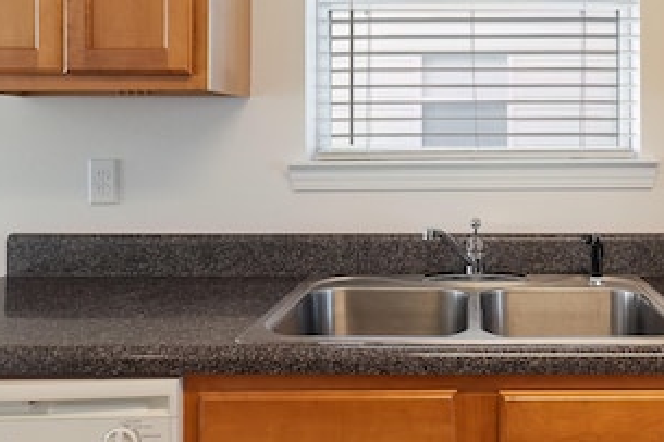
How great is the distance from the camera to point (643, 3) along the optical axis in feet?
6.32

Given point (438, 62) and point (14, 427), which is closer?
point (14, 427)

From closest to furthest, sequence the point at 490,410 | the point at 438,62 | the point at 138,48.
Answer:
the point at 490,410 < the point at 138,48 < the point at 438,62

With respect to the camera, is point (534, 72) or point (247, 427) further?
point (534, 72)

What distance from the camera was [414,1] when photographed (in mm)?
2082

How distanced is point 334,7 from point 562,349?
1.20 meters

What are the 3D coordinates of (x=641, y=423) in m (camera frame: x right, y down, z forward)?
(0.52, 0.35, 1.29)

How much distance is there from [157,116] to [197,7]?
47 cm

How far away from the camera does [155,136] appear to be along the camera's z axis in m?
2.18

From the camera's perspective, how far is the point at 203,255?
2.13m

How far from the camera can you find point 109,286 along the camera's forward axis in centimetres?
205

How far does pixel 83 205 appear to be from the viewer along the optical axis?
2.22m

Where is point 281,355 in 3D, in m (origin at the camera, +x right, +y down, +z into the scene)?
(-0.08, 0.23, 1.39)

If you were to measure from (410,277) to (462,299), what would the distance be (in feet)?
0.60

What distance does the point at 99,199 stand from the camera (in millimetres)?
2203

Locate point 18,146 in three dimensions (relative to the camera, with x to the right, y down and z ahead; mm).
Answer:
(-804, -201, 2242)

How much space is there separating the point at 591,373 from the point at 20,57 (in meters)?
1.36

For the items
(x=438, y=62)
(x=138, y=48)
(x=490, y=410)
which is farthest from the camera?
(x=438, y=62)

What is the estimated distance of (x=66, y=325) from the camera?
163 cm

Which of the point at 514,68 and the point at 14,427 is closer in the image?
the point at 14,427

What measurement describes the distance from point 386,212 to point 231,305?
0.52 metres

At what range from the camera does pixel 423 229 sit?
6.80 feet

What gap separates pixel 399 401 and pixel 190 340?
15.0 inches
